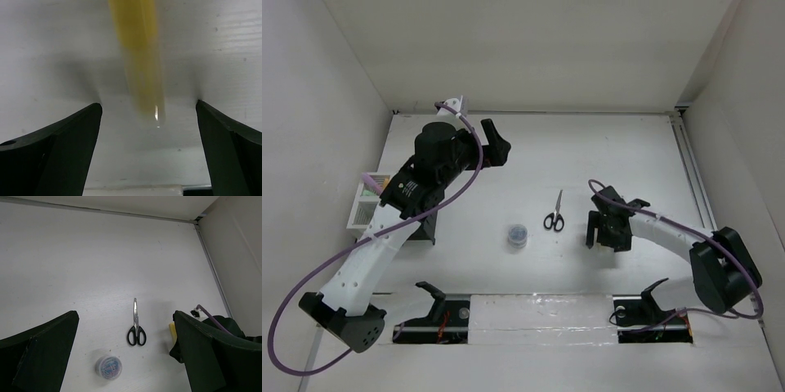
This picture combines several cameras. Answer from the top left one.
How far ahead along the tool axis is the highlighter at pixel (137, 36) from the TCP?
14 mm.
